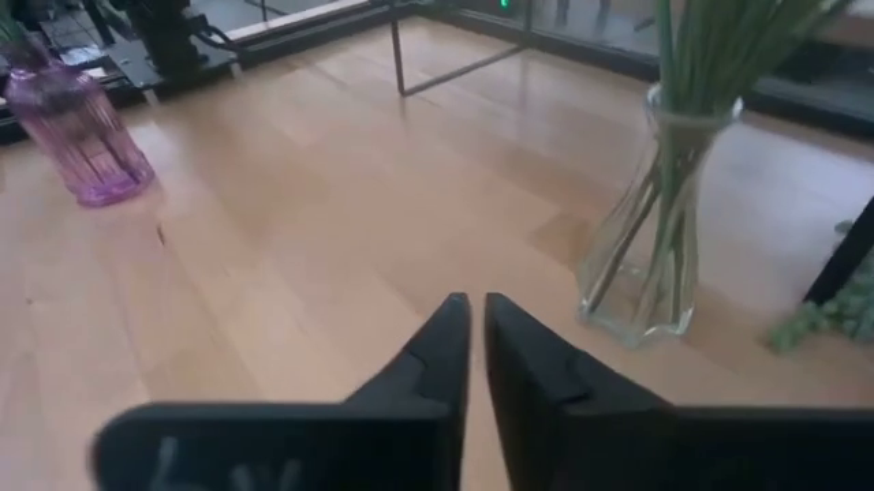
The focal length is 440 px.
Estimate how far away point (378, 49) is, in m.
0.61
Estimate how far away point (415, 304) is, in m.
0.27
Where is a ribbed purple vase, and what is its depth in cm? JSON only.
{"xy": [78, 139], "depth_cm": 34.0}
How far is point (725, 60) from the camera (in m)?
0.15
